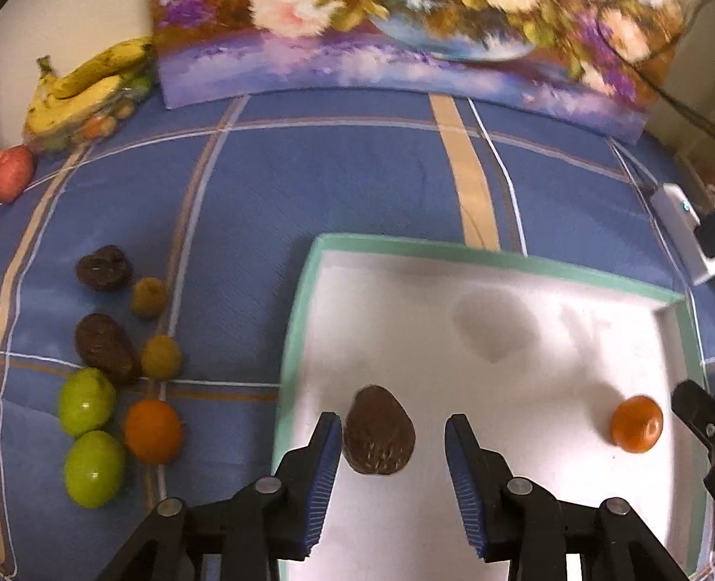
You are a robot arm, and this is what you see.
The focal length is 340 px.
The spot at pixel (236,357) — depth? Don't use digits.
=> eighteen centimetres
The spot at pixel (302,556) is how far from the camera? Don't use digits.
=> six centimetres
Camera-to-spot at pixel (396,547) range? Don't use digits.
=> thirteen centimetres
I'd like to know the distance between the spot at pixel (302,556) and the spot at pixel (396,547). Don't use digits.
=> eleven centimetres
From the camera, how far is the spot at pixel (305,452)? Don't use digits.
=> nine centimetres
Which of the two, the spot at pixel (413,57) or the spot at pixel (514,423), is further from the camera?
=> the spot at pixel (413,57)
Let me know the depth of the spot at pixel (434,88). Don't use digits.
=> thirty centimetres
